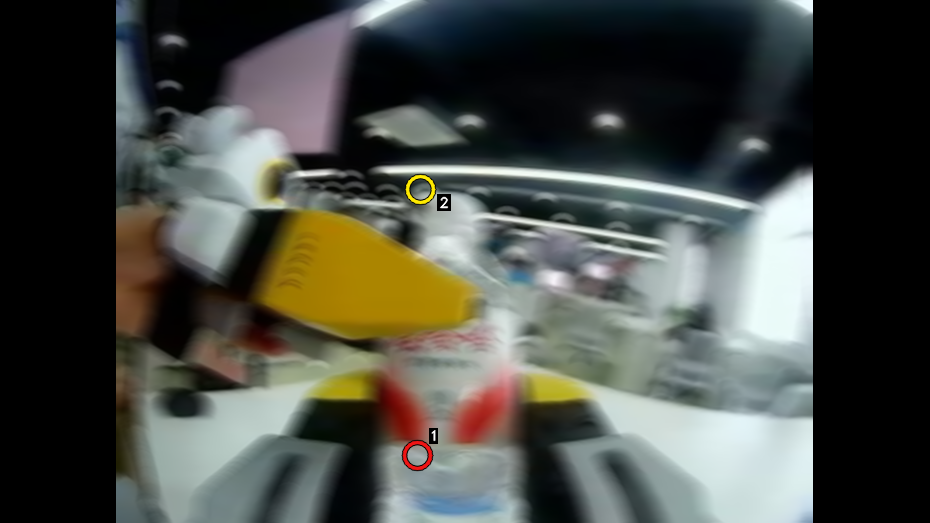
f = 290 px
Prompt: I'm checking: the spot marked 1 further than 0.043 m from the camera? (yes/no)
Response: yes

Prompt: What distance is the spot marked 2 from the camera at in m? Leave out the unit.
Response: 5.43

